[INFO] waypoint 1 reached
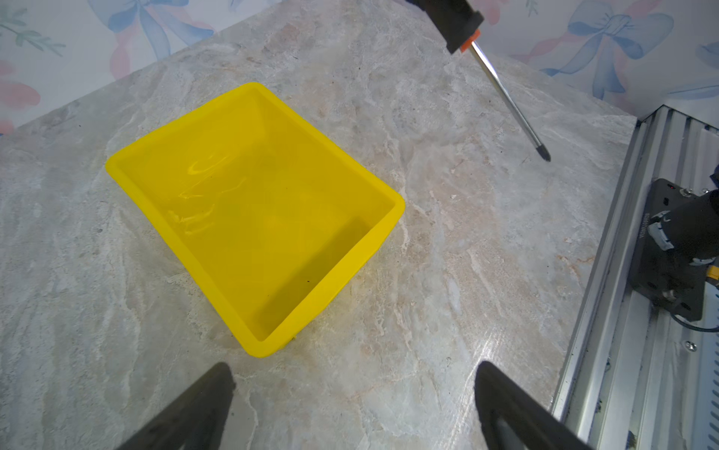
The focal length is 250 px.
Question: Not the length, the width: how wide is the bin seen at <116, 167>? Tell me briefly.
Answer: About 17.3 centimetres across.

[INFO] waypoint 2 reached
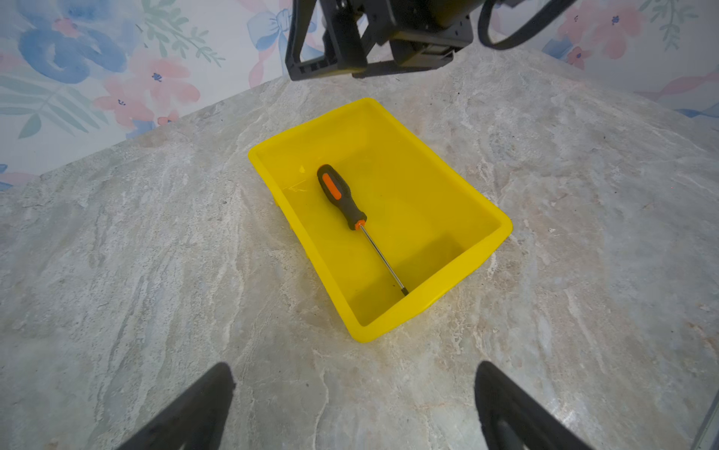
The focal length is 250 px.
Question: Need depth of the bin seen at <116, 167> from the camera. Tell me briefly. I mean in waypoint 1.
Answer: Around 23.8 centimetres.

